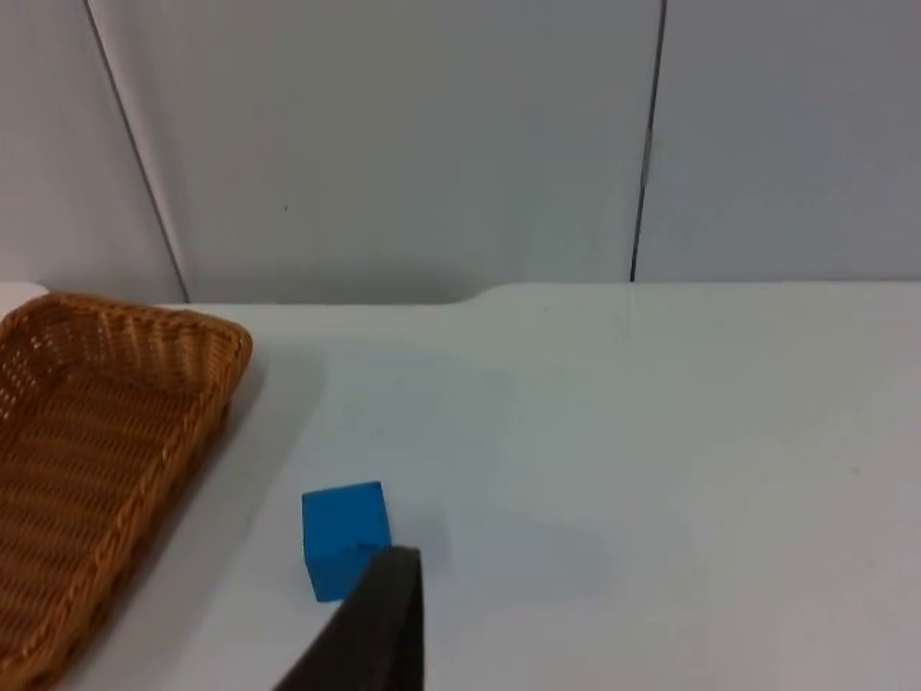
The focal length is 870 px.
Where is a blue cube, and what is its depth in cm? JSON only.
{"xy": [347, 529], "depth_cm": 52.0}
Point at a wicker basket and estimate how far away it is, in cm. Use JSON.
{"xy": [117, 389], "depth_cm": 67.1}
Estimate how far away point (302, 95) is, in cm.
64.6
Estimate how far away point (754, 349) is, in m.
0.681
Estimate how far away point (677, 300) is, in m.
0.727
